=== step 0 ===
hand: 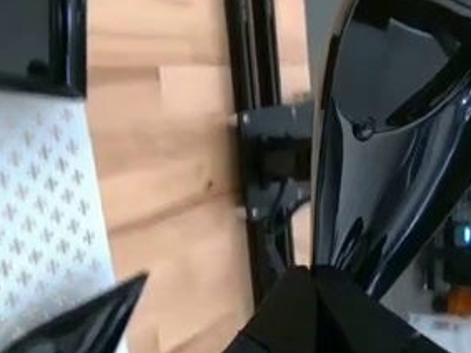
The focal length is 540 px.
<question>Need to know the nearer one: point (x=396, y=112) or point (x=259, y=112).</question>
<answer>Point (x=396, y=112)</answer>
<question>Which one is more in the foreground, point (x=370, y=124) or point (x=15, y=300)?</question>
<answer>Point (x=370, y=124)</answer>
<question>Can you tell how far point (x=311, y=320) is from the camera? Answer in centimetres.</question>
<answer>Roughly 7.9 cm</answer>
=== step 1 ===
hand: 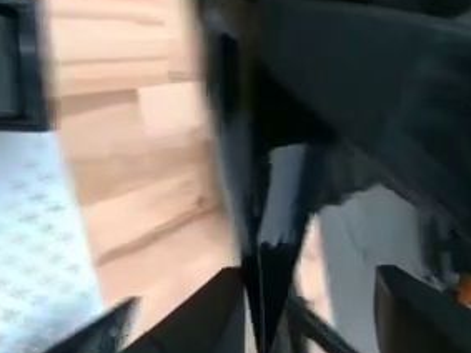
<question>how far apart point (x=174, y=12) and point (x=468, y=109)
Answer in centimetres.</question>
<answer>Roughly 49.2 cm</answer>
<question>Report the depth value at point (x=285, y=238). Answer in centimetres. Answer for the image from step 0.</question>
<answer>Roughly 66.8 cm</answer>
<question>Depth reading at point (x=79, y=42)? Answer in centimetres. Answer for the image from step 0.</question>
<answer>Roughly 26.0 cm</answer>
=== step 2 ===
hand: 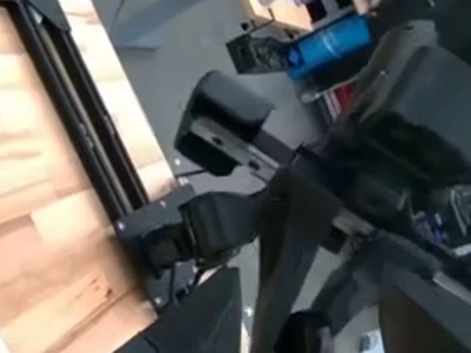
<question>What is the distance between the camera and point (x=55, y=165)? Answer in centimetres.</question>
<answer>Roughly 66.3 cm</answer>
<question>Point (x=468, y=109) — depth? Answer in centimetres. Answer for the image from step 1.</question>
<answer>Roughly 12.1 cm</answer>
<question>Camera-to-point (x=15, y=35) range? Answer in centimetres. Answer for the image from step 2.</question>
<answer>Roughly 68.8 cm</answer>
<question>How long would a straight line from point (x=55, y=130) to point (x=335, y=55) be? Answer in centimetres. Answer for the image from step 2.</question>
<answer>Roughly 361.8 cm</answer>
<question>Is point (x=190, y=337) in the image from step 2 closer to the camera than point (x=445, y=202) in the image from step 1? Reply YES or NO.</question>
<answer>YES</answer>
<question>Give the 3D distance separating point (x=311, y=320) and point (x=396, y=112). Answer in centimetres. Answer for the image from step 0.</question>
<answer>Roughly 5.0 cm</answer>
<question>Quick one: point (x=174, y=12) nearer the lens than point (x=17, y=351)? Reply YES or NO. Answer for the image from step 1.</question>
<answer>NO</answer>
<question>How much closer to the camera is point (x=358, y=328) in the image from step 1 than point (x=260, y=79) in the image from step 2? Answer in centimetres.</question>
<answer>98.3 cm</answer>
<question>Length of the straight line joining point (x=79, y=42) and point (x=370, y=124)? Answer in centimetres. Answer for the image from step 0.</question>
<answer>Roughly 19.1 cm</answer>
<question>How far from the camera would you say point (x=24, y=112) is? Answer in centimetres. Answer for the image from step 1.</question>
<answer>Roughly 25.1 cm</answer>
